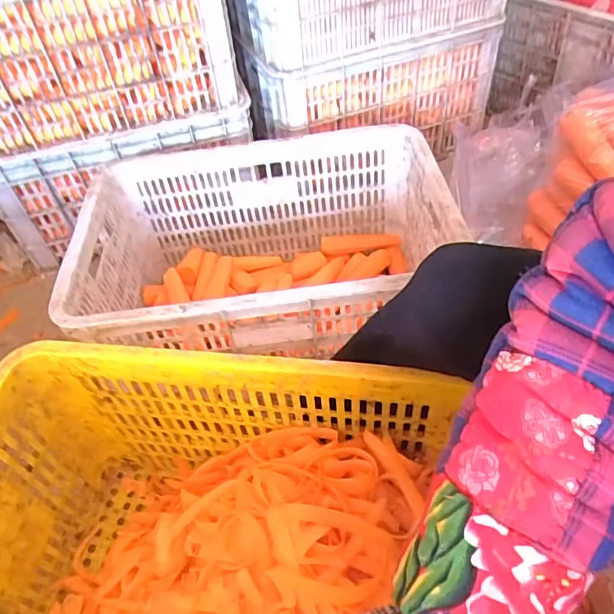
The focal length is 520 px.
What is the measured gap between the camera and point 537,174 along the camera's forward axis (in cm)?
101.5

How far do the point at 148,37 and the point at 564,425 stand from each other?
2.737 feet

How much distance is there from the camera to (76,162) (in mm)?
926

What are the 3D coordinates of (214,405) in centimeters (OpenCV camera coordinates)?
(-10.9, 11.5, 60.2)

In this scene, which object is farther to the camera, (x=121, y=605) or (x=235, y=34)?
(x=235, y=34)

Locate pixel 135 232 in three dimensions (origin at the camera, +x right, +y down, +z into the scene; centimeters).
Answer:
(-31.0, -13.4, 93.4)

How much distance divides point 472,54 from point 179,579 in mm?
1090

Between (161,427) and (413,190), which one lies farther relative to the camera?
(413,190)

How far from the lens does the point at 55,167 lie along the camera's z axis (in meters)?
0.927

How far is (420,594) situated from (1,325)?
0.999m

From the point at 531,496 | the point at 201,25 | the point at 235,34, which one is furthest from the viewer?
the point at 235,34

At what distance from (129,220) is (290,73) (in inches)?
15.77

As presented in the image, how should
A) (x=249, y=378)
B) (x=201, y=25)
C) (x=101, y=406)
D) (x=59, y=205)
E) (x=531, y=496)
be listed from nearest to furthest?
(x=531, y=496) → (x=249, y=378) → (x=101, y=406) → (x=201, y=25) → (x=59, y=205)

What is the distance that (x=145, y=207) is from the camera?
2.944ft

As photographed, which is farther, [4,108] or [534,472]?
[4,108]

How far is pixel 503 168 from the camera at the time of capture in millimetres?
1004

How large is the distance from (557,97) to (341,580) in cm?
102.9

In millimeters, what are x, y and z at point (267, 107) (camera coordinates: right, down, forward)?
(-83, -418, 1081)

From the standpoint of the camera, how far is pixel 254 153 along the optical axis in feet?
2.761

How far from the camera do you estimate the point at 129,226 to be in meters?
0.921

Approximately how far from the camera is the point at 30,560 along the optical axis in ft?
1.998

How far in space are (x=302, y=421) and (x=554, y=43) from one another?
1.050 metres

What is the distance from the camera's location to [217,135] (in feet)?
3.145
